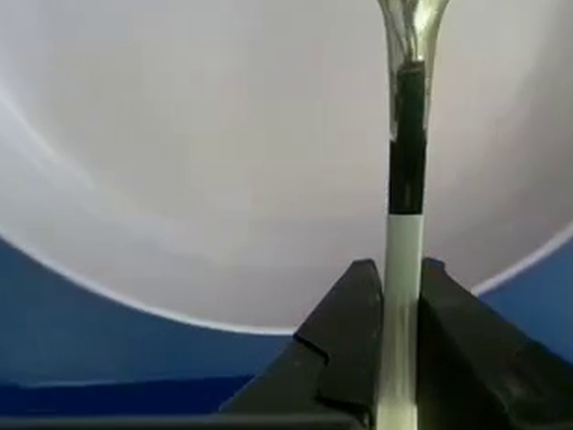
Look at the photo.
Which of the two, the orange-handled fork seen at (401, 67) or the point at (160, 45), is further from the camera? point at (160, 45)
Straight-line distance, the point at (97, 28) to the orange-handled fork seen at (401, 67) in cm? 12.7
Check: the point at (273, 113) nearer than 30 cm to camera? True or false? true
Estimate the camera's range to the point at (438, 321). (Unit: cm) 7.8
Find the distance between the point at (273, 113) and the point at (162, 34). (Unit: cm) 4.2
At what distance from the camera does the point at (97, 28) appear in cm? 18.5
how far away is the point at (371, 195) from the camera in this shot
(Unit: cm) 21.4
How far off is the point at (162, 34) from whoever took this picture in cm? 18.9
